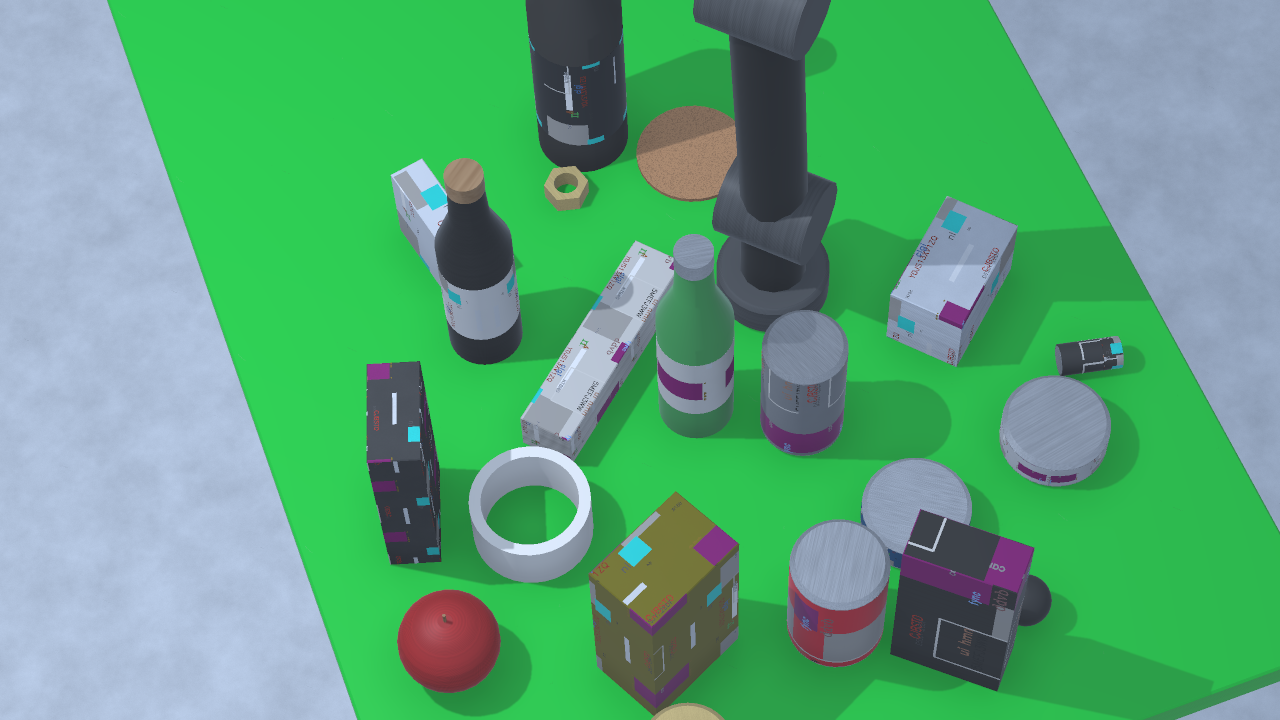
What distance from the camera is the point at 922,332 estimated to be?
7.414 feet

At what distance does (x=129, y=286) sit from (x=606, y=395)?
1.15 meters

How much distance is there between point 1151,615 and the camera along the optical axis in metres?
2.16

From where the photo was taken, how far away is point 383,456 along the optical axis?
205.7cm

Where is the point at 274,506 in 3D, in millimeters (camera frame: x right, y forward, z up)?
(-401, 3103, -161)

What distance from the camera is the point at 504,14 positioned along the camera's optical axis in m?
2.47

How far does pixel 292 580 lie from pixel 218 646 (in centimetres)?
10.7

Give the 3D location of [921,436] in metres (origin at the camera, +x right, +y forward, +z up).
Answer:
(0.224, 2.247, -0.061)

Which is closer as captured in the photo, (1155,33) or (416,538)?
(416,538)

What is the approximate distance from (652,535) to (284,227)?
0.51 metres

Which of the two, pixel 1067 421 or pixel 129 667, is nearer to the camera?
pixel 1067 421

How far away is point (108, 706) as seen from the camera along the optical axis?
2.99 m

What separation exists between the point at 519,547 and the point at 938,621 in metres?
0.32

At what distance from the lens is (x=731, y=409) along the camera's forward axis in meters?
2.25

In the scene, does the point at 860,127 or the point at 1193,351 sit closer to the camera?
the point at 860,127

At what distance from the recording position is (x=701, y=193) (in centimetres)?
236.3

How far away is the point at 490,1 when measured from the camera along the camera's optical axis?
247.5 centimetres
